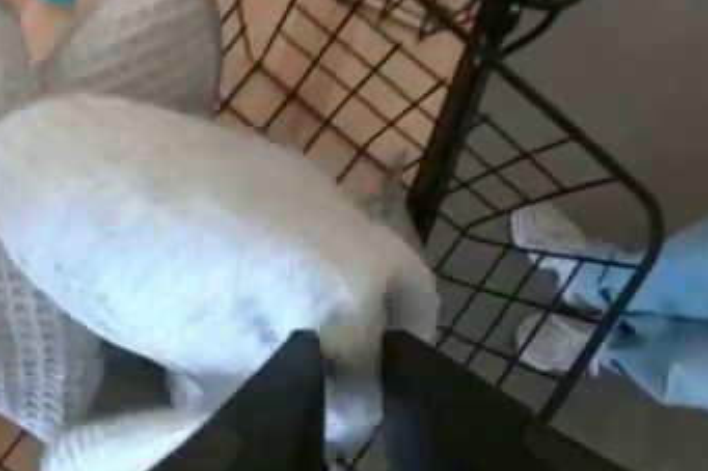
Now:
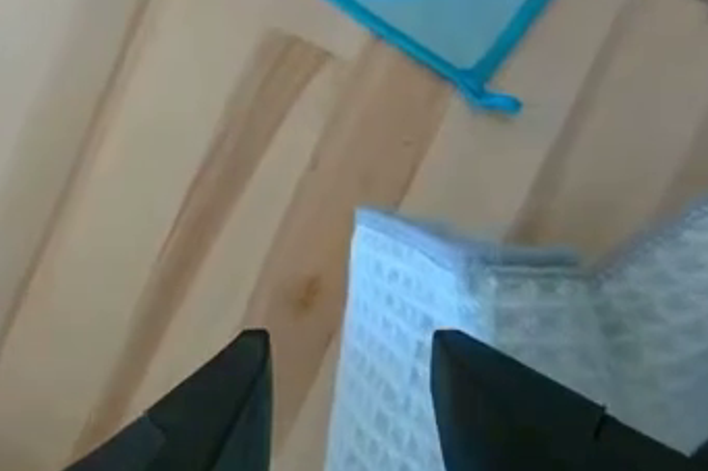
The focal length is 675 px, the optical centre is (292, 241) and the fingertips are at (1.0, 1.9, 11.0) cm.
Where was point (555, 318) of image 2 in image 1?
out of view
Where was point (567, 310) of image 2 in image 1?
out of view
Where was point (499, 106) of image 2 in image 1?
out of view
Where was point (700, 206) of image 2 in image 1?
out of view
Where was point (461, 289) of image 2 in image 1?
out of view
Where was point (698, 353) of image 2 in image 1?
[100, 71]
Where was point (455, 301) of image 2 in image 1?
out of view
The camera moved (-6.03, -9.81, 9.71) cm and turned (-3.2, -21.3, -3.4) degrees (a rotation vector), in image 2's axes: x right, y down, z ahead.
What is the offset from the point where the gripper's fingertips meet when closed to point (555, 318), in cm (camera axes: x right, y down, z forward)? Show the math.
In image 1: out of view, so can't triangulate
Depth ≈ 13.0 cm
Right of the camera = (x - centre x) * depth / focal length = (555 - 292) * 13.0 / 675 = 5.1 cm
Down from the camera = (y - centre y) * depth / focal length = (318 - 241) * 13.0 / 675 = 1.5 cm
Offset = (right, down, depth) - fingertips = (5.1, 1.5, 13.0) - (1.0, 1.9, 11.0) = (4.1, -0.4, 2.0) cm
Between the fingers? no
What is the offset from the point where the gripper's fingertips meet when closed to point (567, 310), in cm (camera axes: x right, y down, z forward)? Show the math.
In image 1: out of view, so can't triangulate
Depth ≈ 13.1 cm
Right of the camera = (x - centre x) * depth / focal length = (567 - 292) * 13.1 / 675 = 5.3 cm
Down from the camera = (y - centre y) * depth / focal length = (310 - 241) * 13.1 / 675 = 1.3 cm
Offset = (right, down, depth) - fingertips = (5.3, 1.3, 13.1) - (1.0, 1.9, 11.0) = (4.3, -0.6, 2.1) cm
Between the fingers? no
